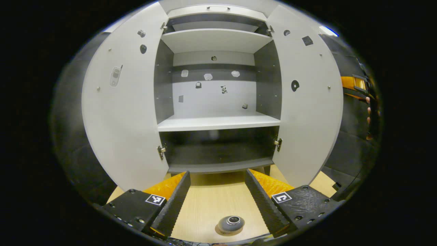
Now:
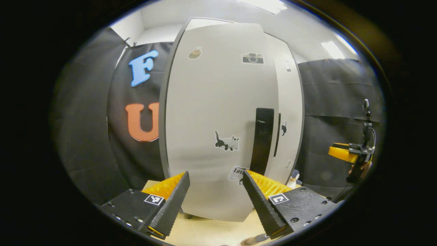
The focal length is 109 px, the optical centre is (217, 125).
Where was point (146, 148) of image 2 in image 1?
hidden
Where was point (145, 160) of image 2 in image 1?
hidden
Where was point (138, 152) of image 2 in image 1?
hidden
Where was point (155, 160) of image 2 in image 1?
hidden
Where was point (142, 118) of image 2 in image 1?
hidden
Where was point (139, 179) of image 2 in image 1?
hidden
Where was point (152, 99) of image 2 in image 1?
hidden
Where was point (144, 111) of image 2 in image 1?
hidden
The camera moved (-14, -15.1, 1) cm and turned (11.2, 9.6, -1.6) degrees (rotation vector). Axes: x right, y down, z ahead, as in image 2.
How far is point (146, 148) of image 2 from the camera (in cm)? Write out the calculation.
Same point in image 1: hidden, so can't triangulate
Estimated depth: about 71.4 cm
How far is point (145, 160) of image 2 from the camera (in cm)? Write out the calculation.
Same point in image 1: hidden, so can't triangulate
Estimated depth: about 71.4 cm
